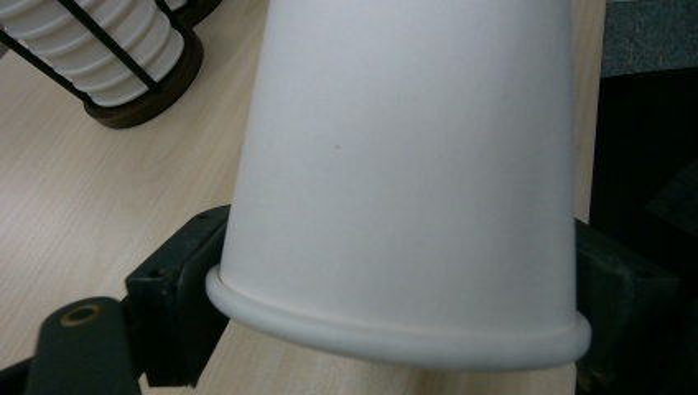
When you look at this picture and think about how far things are from the camera, which would you say is nearer, the surface at column 251, row 18 or the surface at column 267, row 183? surface at column 267, row 183
Am I right that the surface at column 195, row 287 is closer to the camera than the surface at column 124, row 236, or not? Yes.
Report the depth value at the surface at column 540, row 203. (Unit: inches) Roughly is fine. Just the number. 2
